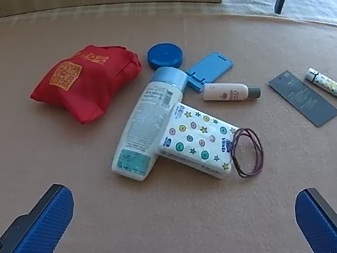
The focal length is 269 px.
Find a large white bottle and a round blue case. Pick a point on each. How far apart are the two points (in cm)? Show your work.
Large white bottle: at (147, 127), depth ≈ 27.5 cm
Round blue case: at (165, 55), depth ≈ 36.7 cm
Gap across the image ≈ 9.4 cm
Depth gap = 36.7 - 27.5 = 9.2 cm
Straight-line distance = √(gap across the image² + depth gap²) = √(9.4² + 9.2²) = 13.2 cm
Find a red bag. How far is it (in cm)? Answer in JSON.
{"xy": [85, 81], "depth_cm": 29.3}
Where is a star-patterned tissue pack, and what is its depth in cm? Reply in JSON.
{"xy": [199, 144], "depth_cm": 25.3}
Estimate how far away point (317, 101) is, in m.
0.339
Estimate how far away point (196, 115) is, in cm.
27.0
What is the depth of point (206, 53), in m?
0.391
